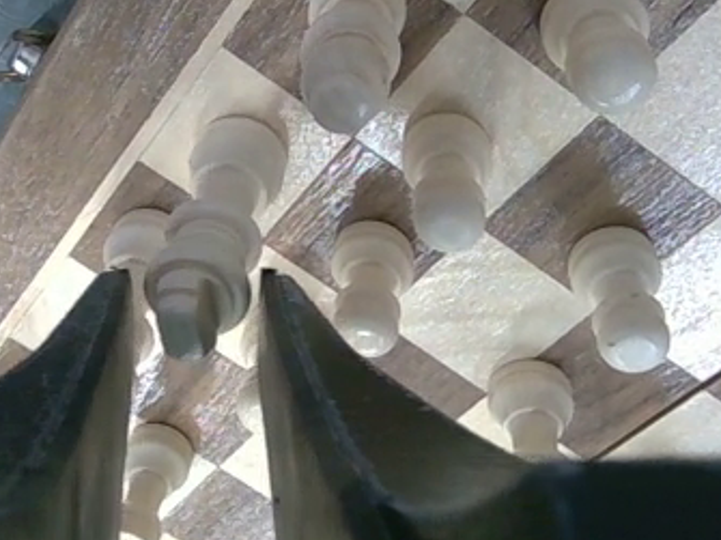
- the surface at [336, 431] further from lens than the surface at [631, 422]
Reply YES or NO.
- NO.
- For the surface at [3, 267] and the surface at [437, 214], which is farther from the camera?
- The surface at [3, 267] lies farther out.
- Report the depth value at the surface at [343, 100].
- Somewhere near 128 millimetres.
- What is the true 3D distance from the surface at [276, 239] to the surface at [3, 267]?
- It's about 63 millimetres.
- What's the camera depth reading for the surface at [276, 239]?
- I'd estimate 188 millimetres.
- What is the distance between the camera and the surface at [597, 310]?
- Estimated at 171 millimetres.
